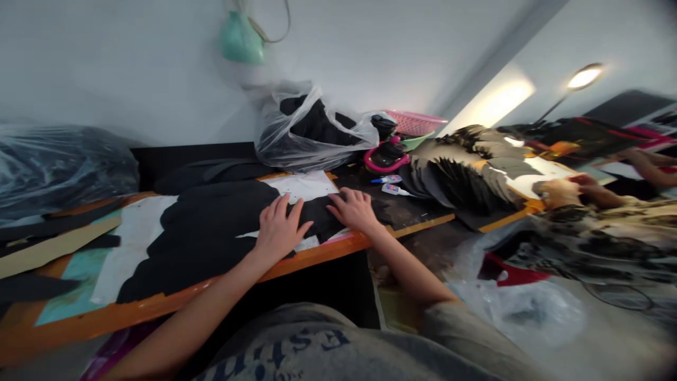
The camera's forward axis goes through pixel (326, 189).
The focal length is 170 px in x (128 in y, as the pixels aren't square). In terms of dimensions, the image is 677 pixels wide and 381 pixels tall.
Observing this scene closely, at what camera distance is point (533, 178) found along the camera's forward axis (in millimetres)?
790

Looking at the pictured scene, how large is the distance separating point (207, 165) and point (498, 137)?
4.566ft

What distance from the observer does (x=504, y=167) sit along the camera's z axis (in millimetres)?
816

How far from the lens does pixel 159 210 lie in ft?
1.312

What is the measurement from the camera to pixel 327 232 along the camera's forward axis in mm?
409

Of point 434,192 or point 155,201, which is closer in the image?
point 155,201

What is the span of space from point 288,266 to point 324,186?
29.9 centimetres

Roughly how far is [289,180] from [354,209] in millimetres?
254

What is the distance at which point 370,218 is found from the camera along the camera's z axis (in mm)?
379

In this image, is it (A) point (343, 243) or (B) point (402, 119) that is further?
(B) point (402, 119)

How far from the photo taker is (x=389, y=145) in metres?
0.527

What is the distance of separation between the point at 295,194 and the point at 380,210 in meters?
0.255

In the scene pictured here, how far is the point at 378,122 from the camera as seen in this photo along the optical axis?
525 millimetres

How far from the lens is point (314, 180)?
0.544 m

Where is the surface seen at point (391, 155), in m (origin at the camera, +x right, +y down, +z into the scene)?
(0.207, -0.144, 0.527)

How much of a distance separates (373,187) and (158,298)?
58.9 centimetres

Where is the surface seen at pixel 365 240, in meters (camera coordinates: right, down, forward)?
(0.100, 0.171, 0.416)

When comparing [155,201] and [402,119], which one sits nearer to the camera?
[155,201]

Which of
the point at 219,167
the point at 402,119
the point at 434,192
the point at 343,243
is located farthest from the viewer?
the point at 402,119

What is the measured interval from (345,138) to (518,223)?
0.772m

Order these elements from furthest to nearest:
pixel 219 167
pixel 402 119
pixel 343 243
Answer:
pixel 402 119, pixel 219 167, pixel 343 243

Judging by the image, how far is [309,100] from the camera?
33.6cm

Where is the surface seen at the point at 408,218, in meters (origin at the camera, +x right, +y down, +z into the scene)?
(0.241, 0.111, 0.486)
